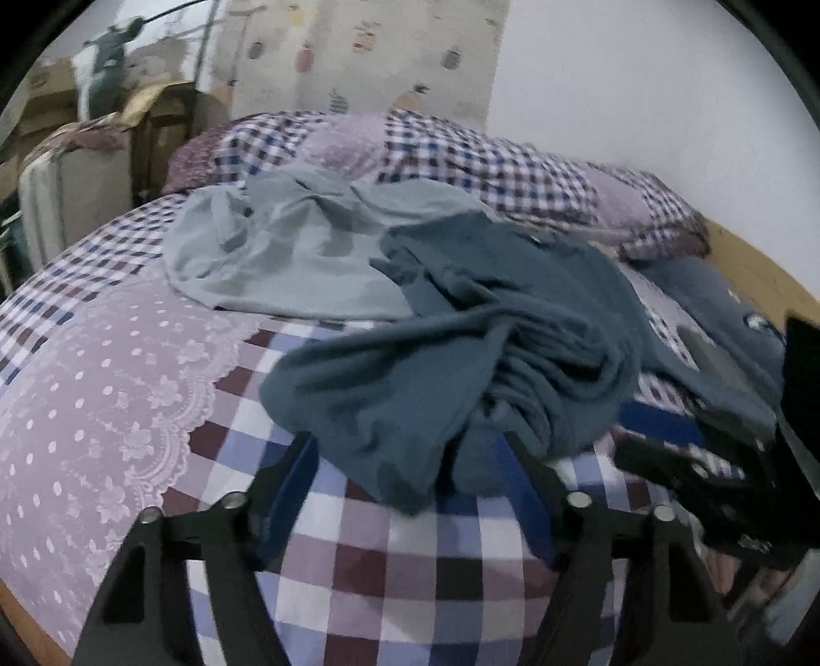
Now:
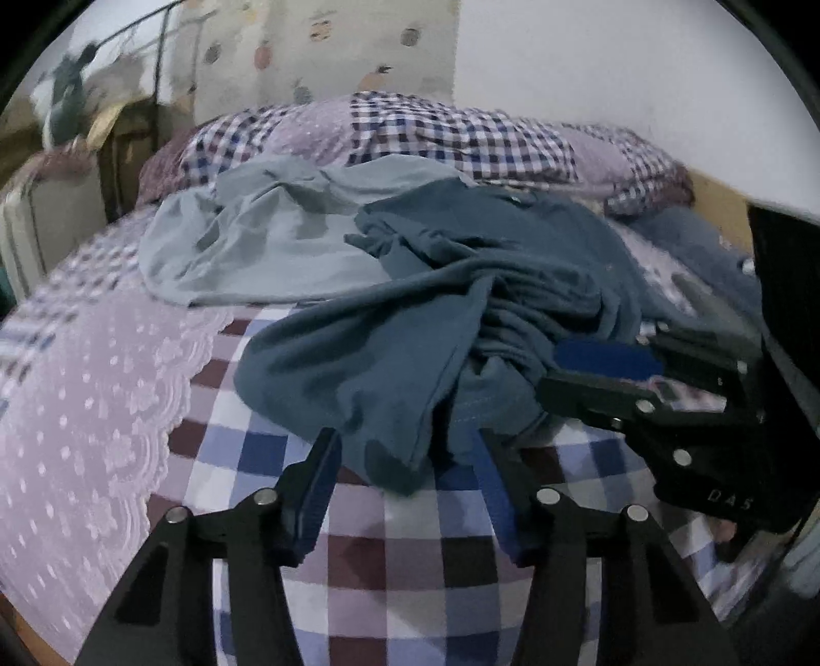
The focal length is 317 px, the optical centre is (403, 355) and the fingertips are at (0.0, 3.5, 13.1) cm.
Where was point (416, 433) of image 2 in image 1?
[426, 462]
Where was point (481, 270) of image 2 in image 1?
[499, 317]
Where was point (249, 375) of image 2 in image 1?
[277, 391]
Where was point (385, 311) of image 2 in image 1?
[407, 347]
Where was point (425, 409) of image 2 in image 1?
[437, 442]
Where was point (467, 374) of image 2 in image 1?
[477, 415]
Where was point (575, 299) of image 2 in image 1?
[581, 350]
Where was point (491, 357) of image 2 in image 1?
[500, 401]
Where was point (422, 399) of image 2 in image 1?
[435, 433]
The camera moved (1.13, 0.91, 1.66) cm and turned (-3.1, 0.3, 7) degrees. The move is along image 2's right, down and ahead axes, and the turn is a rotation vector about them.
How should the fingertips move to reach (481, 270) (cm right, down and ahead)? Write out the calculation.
Same point in image 1: (499, 317)
Lens distortion: too large to triangulate
Estimated depth ≈ 19.2 cm
Right of the camera ≈ 5.0 cm
Down from the camera ≈ -5.4 cm
Offset = (right, down, depth) - fingertips = (5.0, -5.4, 19.2) - (0.0, 3.5, 13.1) = (5.0, -8.9, 6.1) cm
Would the fingertips close on that exact spot? no
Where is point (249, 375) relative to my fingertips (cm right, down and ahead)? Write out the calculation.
Same point in image 1: (277, 391)
Lens distortion: too large to triangulate
Estimated depth ≈ 15.2 cm
Right of the camera ≈ -8.1 cm
Down from the camera ≈ 1.0 cm
Offset = (right, down, depth) - fingertips = (-8.1, 1.0, 15.2) - (0.0, 3.5, 13.1) = (-8.1, -2.5, 2.1) cm
Would the fingertips close on that exact spot? no
